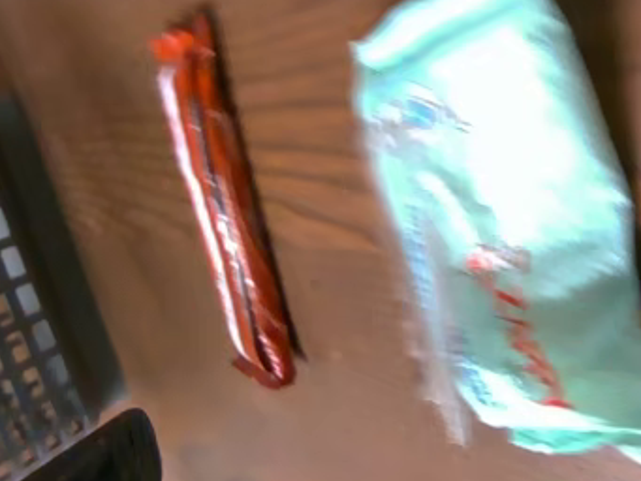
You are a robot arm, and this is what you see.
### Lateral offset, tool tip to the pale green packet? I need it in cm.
right 2.3

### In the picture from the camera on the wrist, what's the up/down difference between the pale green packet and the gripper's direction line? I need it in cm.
up 2.3

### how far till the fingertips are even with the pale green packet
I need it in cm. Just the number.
6.4

